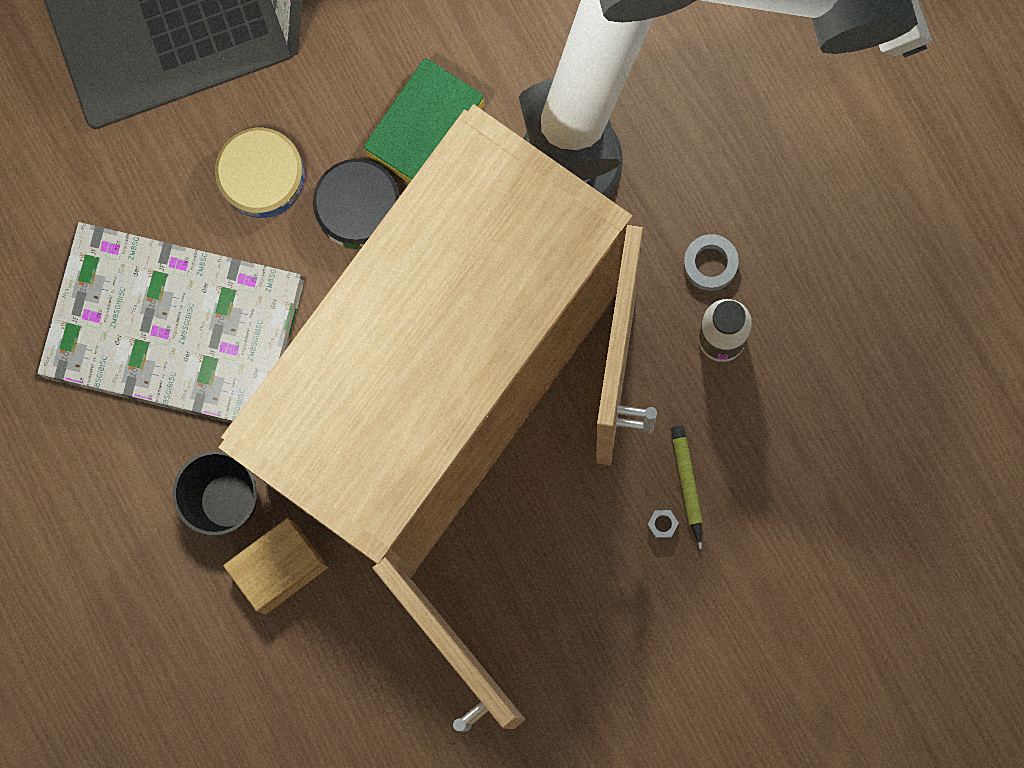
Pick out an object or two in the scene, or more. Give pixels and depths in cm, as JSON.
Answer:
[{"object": "book", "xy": [168, 323], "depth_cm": 236.7}]

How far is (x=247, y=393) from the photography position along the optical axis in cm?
235.5

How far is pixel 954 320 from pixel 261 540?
70.1cm

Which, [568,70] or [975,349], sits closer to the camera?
[568,70]

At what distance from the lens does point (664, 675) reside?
2336 millimetres

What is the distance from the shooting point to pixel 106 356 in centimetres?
236.4

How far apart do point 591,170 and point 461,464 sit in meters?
0.315

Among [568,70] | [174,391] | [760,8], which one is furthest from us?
[174,391]

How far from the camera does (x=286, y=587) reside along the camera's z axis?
2292 millimetres

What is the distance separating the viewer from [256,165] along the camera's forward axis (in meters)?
2.383

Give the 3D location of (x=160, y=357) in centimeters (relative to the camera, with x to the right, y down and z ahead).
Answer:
(-33.9, -2.6, 236.2)

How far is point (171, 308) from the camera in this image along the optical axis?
236.9 cm

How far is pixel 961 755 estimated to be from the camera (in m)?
2.317

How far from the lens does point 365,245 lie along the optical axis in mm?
2090

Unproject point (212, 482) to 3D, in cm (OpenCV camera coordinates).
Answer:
(-29.0, 9.5, 237.2)

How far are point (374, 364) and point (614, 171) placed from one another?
41.3cm

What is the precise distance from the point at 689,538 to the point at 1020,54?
58.0 cm
